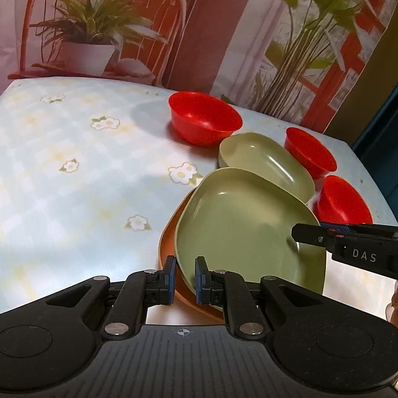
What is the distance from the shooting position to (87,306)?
0.213 ft

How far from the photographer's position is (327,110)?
1.922 ft

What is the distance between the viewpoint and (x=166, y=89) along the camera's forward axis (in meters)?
0.460

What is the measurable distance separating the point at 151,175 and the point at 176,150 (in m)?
0.066

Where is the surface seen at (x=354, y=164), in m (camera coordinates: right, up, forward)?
(0.456, 0.102, 0.555)

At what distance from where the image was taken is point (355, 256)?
150mm

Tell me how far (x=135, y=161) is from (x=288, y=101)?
1.628 ft

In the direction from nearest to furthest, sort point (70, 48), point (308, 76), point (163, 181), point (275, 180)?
point (163, 181) < point (275, 180) < point (70, 48) < point (308, 76)

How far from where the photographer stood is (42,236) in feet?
0.602

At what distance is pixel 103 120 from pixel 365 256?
0.369 metres

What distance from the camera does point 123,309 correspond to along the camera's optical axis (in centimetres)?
6.6

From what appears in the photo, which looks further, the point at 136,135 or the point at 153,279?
the point at 136,135

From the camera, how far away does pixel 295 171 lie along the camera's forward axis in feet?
1.178

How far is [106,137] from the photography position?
0.296m

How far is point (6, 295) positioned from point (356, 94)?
2.971 feet

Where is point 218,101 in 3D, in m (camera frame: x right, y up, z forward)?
(0.035, 0.166, 0.366)

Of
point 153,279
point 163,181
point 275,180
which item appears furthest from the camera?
point 275,180

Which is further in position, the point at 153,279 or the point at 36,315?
the point at 153,279

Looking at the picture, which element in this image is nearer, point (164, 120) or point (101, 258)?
point (101, 258)

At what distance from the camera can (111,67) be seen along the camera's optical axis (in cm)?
46.7

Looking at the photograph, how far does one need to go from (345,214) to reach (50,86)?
61.1cm

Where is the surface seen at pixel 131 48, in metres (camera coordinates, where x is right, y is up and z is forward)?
(-0.151, 0.358, 0.440)

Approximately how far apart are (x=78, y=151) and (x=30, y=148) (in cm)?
7.2
